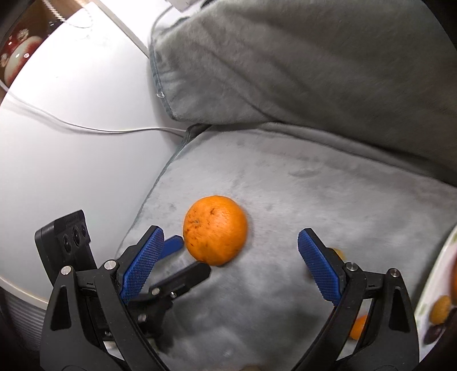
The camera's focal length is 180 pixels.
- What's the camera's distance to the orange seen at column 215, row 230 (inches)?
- 6.0in
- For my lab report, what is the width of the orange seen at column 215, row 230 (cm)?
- 6.6cm
